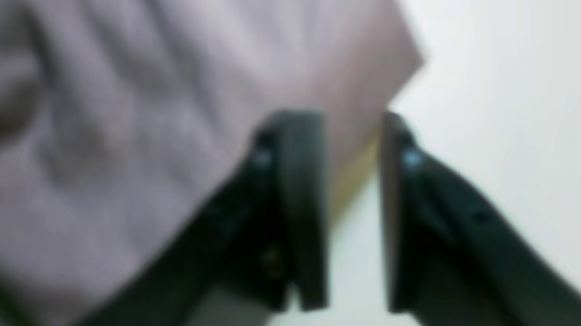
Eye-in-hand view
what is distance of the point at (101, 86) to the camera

About 9 in

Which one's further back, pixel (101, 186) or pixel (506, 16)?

Pixel (506, 16)

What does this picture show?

A blurry close-up of crumpled greyish-purple fabric on a pale surface, with dark gripper fingers at the bottom.

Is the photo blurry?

Yes, it is

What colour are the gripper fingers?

Black or very dark grey

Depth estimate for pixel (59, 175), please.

About 9 in

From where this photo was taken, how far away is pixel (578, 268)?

About 9 in

